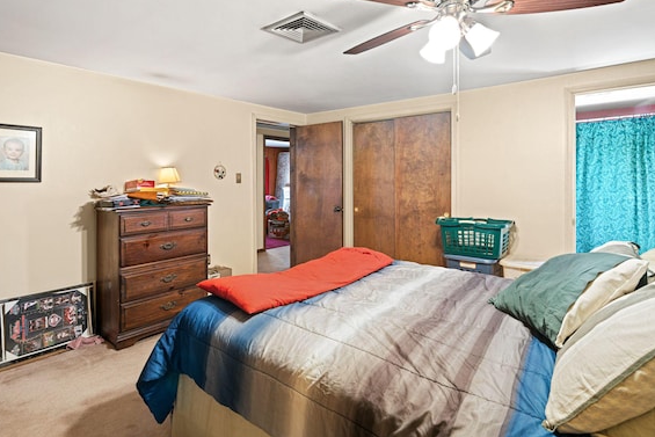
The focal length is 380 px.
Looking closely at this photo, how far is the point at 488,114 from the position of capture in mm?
3859

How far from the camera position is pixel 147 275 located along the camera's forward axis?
10.4ft

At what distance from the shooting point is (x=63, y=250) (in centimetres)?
314

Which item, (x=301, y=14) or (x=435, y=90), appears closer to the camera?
(x=301, y=14)

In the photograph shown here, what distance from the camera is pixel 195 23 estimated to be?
2296 mm

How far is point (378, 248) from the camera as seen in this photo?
4.75 m

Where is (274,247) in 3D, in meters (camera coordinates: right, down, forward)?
(-1.13, 0.61, 8.11)

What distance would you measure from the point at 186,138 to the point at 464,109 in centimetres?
288

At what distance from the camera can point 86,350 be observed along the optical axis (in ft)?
9.90

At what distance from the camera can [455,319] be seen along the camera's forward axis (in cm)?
165

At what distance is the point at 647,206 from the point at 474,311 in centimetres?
371

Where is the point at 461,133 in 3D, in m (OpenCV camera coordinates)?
(1.40, -0.88, 4.03)

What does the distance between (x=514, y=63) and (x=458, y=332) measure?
2532 mm

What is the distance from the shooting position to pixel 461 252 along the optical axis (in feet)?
12.0

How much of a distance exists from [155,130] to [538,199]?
12.1 feet

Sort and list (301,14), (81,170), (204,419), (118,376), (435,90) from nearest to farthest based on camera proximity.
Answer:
(204,419) < (301,14) < (118,376) < (81,170) < (435,90)

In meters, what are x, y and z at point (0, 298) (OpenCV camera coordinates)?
(-2.41, 0.59, 2.82)

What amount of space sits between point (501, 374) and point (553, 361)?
0.24 metres

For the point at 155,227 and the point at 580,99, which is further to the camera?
the point at 580,99

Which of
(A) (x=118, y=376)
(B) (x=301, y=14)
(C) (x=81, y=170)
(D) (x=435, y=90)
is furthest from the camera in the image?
(D) (x=435, y=90)

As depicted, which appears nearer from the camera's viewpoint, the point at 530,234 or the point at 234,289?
the point at 234,289

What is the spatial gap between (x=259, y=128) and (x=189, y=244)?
13.1 ft

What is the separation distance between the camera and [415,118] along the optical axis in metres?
4.40
